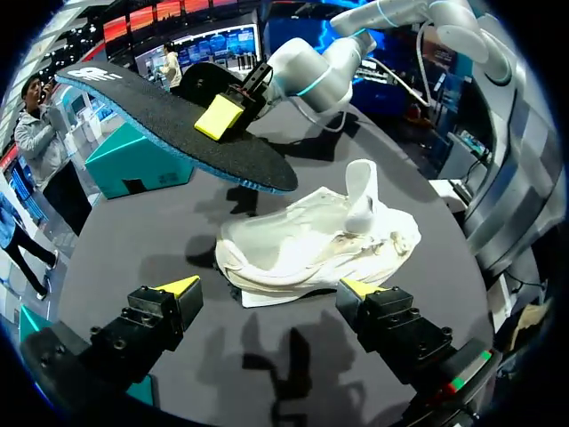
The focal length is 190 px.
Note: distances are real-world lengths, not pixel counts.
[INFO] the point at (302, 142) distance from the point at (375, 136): 26.0 centimeters
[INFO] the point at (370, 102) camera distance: 213.2 centimeters
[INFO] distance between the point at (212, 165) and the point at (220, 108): 5.7 centimeters
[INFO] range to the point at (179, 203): 35.7 centimeters
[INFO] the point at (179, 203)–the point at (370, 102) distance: 281.4 centimeters
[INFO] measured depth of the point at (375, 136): 52.1 centimeters
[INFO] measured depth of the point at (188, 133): 10.4 centimeters
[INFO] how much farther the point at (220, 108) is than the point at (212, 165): 2.2 centimeters
